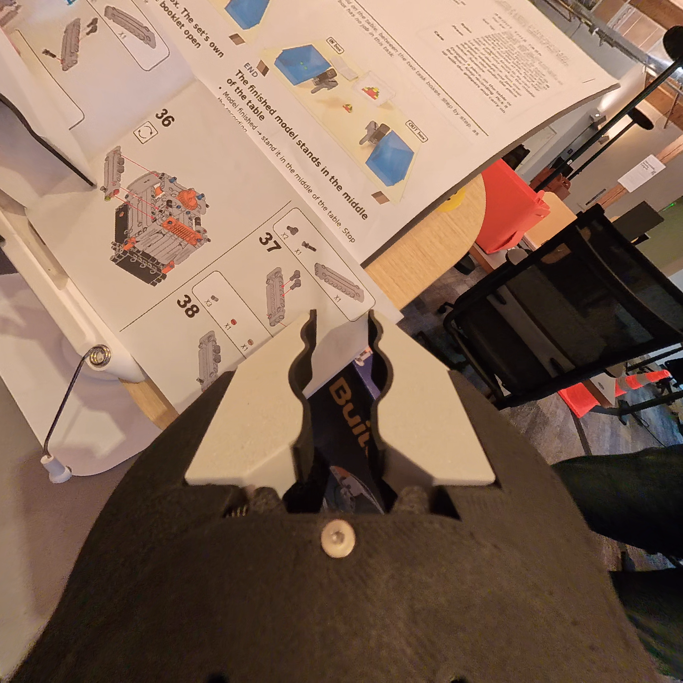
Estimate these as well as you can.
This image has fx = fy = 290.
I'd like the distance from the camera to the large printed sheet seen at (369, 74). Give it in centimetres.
16.9 centimetres or so.
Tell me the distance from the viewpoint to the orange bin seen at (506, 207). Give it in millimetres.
Roughly 1253 millimetres from the viewpoint.
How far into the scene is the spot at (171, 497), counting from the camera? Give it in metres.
Depth: 0.059 metres.
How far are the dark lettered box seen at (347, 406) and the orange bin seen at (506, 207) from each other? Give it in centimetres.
Looks like 143.9 centimetres.
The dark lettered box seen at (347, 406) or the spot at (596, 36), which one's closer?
That's the dark lettered box seen at (347, 406).
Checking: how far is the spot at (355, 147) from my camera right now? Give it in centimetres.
About 16.4 centimetres from the camera.
